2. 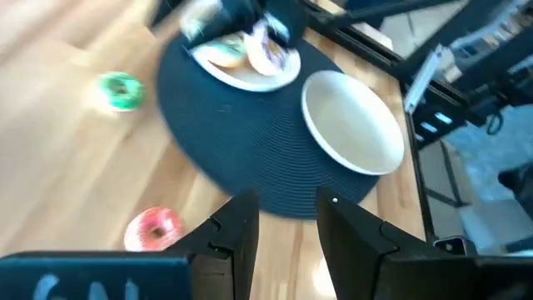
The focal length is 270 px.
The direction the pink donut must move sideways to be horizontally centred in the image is right.
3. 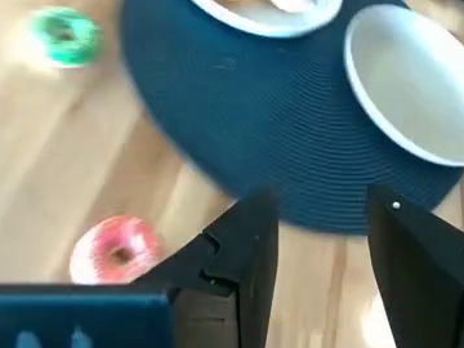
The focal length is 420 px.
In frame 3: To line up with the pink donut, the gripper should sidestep left.
